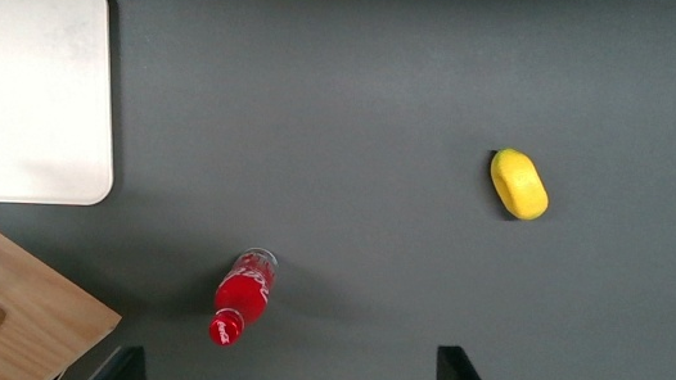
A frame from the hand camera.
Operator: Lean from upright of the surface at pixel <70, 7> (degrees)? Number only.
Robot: 89
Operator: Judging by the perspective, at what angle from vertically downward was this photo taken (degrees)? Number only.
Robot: 9
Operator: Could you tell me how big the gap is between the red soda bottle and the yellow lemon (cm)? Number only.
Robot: 27
